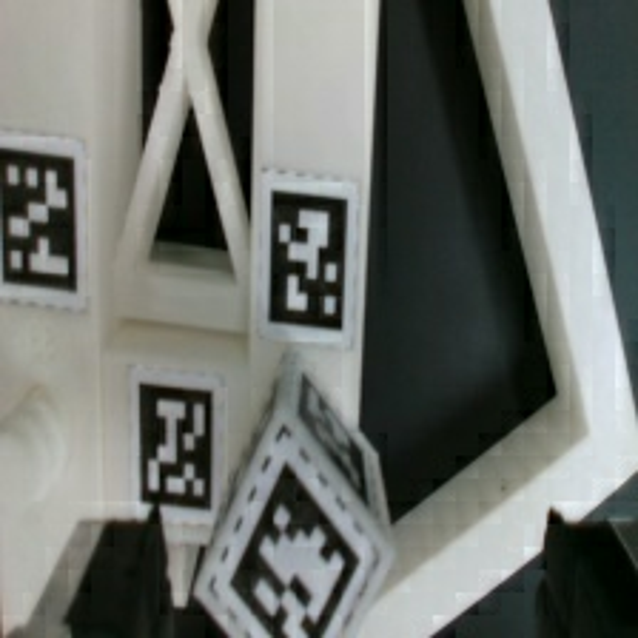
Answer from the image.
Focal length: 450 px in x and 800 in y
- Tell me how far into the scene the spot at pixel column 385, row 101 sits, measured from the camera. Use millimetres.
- about 211 millimetres
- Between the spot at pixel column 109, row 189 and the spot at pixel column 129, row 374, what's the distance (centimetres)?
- about 3 centimetres
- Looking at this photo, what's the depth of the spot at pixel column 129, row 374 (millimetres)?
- about 129 millimetres
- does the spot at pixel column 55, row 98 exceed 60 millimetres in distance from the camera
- yep
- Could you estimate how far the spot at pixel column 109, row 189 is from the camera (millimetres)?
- about 128 millimetres
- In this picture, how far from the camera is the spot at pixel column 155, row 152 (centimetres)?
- about 13 centimetres
